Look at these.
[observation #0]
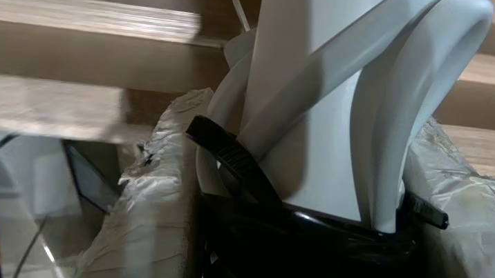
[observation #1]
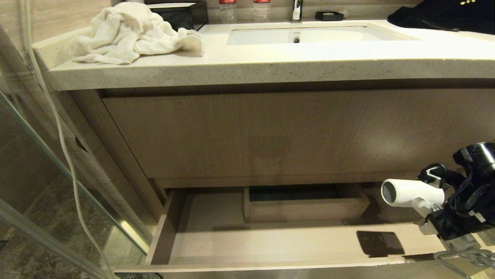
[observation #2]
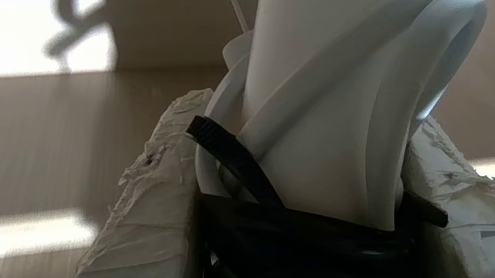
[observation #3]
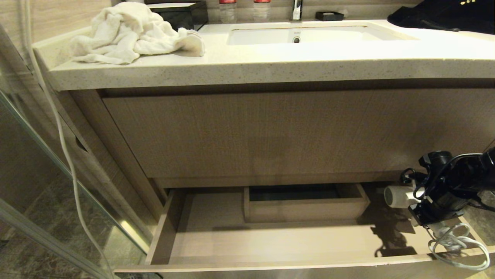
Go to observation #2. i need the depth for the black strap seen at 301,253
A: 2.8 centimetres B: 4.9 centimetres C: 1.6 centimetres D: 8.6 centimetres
D: 8.6 centimetres
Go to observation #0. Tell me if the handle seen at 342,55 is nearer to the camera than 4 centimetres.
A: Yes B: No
B: No
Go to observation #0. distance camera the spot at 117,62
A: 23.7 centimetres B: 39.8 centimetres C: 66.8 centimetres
A: 23.7 centimetres
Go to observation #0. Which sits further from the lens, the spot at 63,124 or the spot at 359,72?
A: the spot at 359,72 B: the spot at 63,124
B: the spot at 63,124
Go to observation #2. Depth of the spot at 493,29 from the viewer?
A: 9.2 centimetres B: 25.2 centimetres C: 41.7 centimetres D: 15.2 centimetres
B: 25.2 centimetres
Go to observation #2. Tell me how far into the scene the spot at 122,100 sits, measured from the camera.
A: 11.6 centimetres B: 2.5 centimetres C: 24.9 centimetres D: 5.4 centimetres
C: 24.9 centimetres
